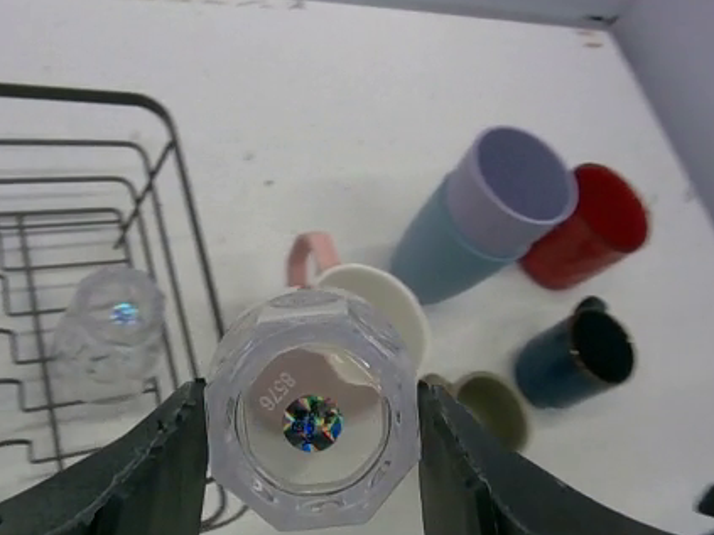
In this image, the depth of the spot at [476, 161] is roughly 0.431 m.
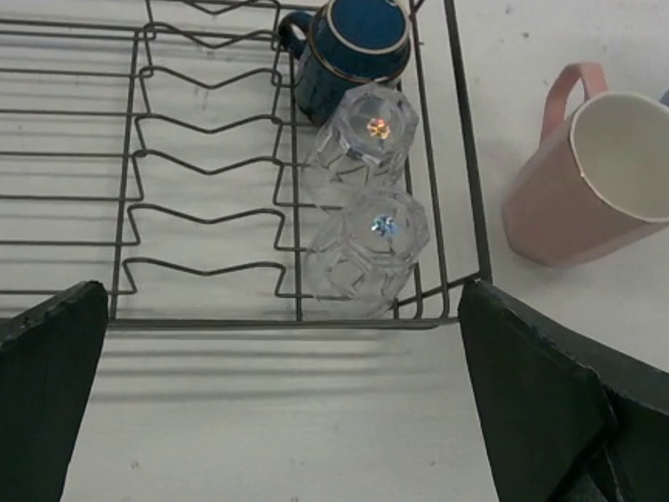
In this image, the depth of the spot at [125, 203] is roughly 0.391 m.
